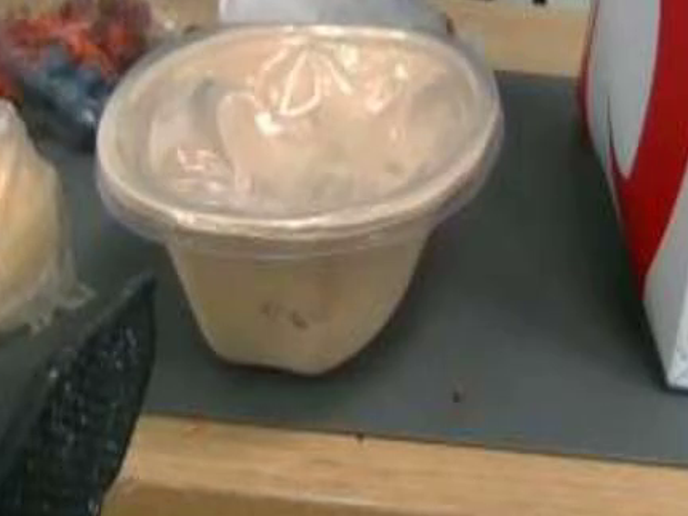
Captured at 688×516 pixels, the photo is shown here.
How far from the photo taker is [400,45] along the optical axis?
0.398 m

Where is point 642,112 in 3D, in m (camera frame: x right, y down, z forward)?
(0.131, -0.048, 0.330)

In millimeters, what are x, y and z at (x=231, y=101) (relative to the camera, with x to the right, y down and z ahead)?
(-51, -54, 363)

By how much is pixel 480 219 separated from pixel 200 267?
0.181m

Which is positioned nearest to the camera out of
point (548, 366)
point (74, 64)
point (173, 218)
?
point (173, 218)

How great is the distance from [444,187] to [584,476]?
8.8cm

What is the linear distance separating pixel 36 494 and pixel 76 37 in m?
0.492

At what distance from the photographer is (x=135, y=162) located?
0.284 meters

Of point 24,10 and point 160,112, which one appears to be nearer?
point 160,112

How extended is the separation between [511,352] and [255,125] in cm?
14.2

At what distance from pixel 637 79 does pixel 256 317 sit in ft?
0.620

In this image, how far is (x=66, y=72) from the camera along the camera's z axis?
18.03 inches

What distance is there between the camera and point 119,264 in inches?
14.27

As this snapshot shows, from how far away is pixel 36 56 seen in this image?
1.493 ft

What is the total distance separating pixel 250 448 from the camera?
0.268 m

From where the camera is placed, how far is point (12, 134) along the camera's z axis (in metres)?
0.318

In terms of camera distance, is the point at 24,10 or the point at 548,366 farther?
the point at 24,10

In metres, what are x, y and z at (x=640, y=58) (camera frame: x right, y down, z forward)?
(0.133, -0.067, 0.335)

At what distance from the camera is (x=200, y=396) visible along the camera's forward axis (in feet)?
0.950

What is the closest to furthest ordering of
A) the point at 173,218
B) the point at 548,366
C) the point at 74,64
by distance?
the point at 173,218 → the point at 548,366 → the point at 74,64

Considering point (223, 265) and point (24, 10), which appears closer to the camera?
point (223, 265)

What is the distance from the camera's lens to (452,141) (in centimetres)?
32.8
